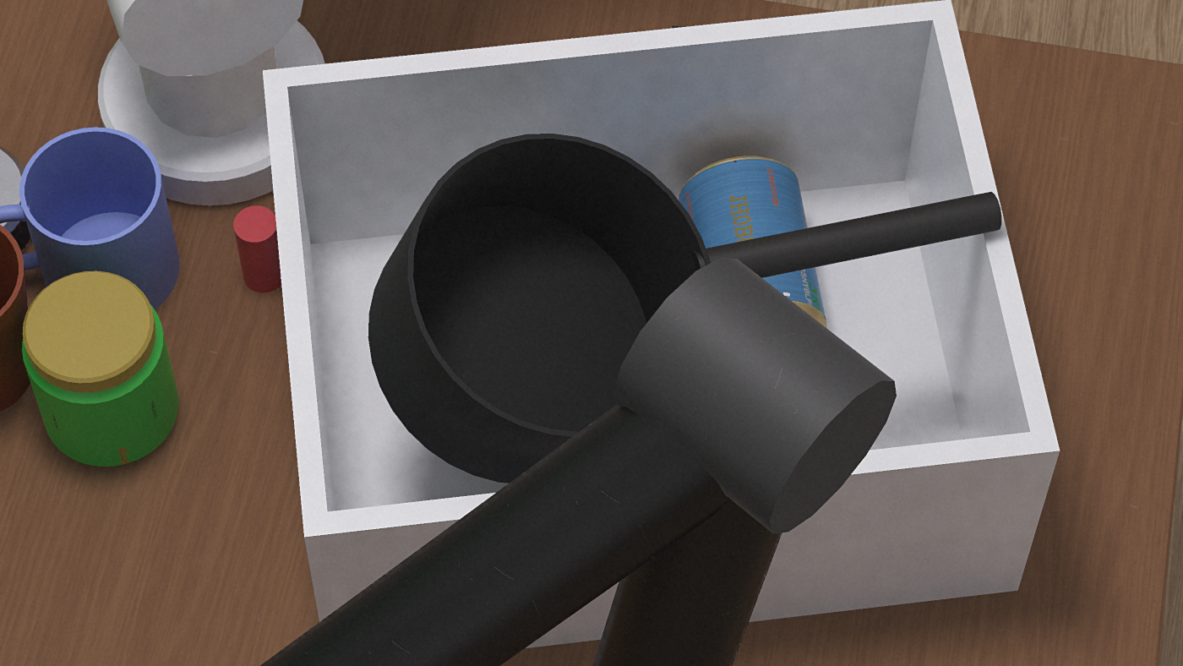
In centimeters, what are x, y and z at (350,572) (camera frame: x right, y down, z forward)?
(-12.9, 12.8, 154.9)

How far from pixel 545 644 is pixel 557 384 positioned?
6.29 inches

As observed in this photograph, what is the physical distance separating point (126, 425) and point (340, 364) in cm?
14.3

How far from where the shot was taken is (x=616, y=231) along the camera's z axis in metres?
1.62

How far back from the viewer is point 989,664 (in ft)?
5.44

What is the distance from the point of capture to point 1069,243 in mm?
1803

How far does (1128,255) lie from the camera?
5.900ft

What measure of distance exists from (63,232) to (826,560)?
528 millimetres

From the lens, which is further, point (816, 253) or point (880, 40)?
point (880, 40)

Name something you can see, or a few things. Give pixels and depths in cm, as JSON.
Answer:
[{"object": "jar", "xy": [100, 368], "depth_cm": 163.7}]

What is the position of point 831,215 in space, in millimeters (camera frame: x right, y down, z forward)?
(149, -73, 1809)

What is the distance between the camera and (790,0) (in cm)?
265.0

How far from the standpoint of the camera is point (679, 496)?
111.6cm

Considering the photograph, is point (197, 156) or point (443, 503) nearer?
point (443, 503)

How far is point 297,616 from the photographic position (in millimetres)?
1670

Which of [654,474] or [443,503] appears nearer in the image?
[654,474]

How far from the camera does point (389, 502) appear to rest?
5.594 ft

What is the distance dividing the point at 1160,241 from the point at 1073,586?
9.78 inches
